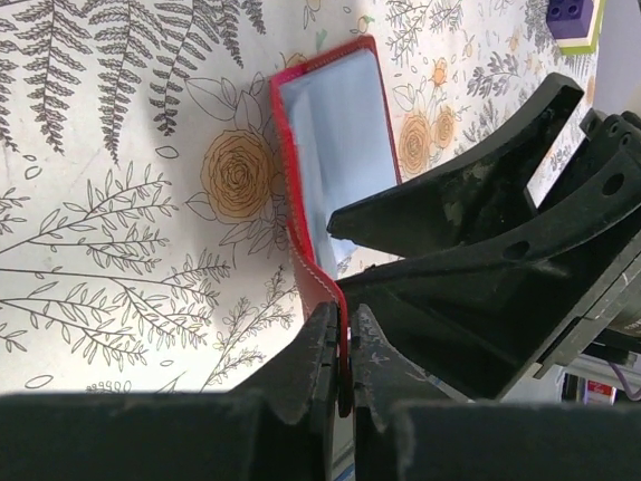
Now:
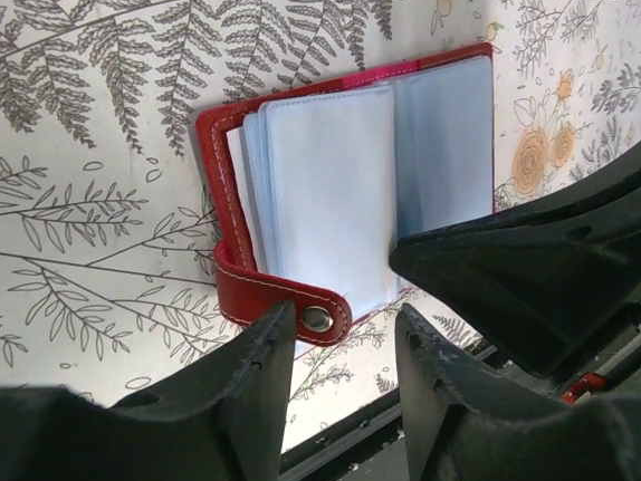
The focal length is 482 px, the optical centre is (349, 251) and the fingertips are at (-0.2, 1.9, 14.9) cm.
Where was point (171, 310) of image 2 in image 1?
[67, 305]
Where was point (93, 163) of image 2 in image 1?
out of view
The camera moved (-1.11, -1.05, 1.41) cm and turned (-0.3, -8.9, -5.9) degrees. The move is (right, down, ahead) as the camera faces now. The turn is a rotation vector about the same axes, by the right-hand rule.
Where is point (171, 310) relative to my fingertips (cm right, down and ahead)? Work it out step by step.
Match in image 1: (67, 305)
Lens distortion: small
Without the rotation = (67, 305) rotated by (0.3, 8.9, 5.9) degrees = (156, 275)
Disparity in y = 275 - 310 = -35 px
Pixels from centre = 275 - 251 = 24 px
Depth = (focal length × move down - pixels from centre × move ahead) / disparity = (482 × (-1.05) - 24 × 1.41) / (-35) = (-506.1 - 33.84) / (-35) = -539.94 / (-35) = 15.4 cm
Right of the camera = (x - centre x) × depth / focal length = (171 - 349) × 15.4 / 482 = -5.7 cm
Down from the camera = (y - centre y) × depth / focal length = (310 - 251) × 15.4 / 482 = 1.9 cm
Offset = (right, down, depth) - fingertips = (-5.7, 1.9, 15.4) - (-0.2, 1.9, 14.9) = (-5.5, 0.0, 0.5) cm
Between the fingers? no
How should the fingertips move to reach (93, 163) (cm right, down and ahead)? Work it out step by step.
Match in image 1: out of view, so can't triangulate
Estimated depth ≈ 13.1 cm
Right of the camera = (x - centre x) × depth / focal length = (93 - 349) × 13.1 / 482 = -7.0 cm
Down from the camera = (y - centre y) × depth / focal length = (163 - 251) × 13.1 / 482 = -2.4 cm
Offset = (right, down, depth) - fingertips = (-7.0, -2.4, 13.1) - (-0.2, 1.9, 14.9) = (-6.8, -4.3, -1.8) cm
Between the fingers? no
